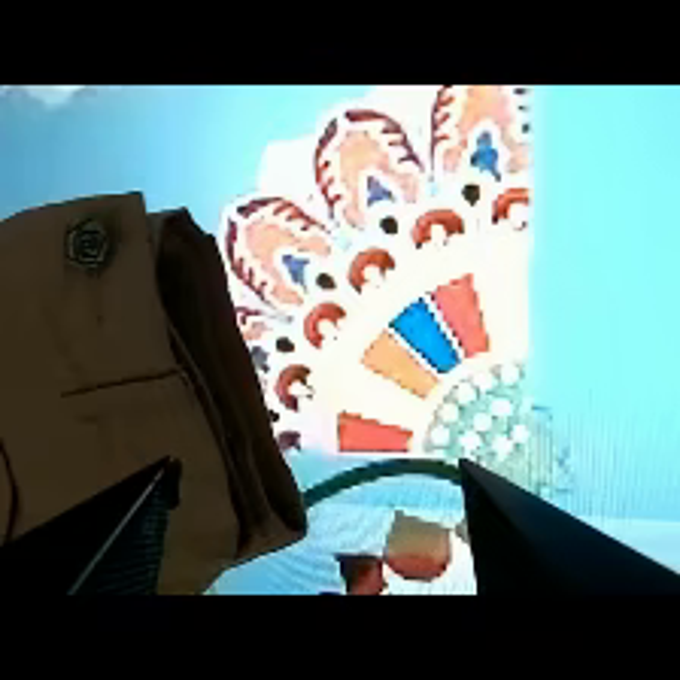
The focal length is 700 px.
Comparing the spot at (x=368, y=153) with the spot at (x=487, y=475), the nearer to the camera is the spot at (x=487, y=475).
A straight line from the spot at (x=487, y=475) to the spot at (x=411, y=462) would be 13.3 centimeters long.
distance from the spot at (x=89, y=405) to the spot at (x=651, y=217) is roughly 22.2 centimeters
The distance of the spot at (x=368, y=153) from the spot at (x=204, y=207) is about 7.0 centimeters.
The spot at (x=59, y=244) is at a depth of 26.6 centimeters.
